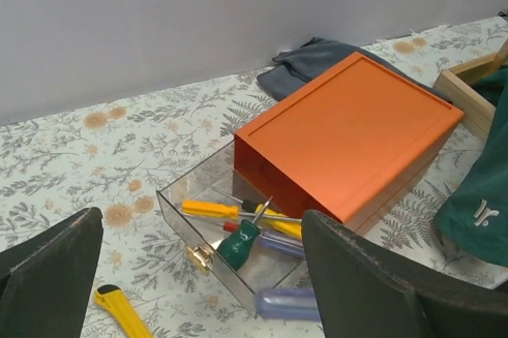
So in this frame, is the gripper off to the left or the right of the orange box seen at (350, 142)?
Left
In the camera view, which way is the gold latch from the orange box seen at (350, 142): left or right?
Left
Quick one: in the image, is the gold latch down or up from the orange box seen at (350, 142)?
Down
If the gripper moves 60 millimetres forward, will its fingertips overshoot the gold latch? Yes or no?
No
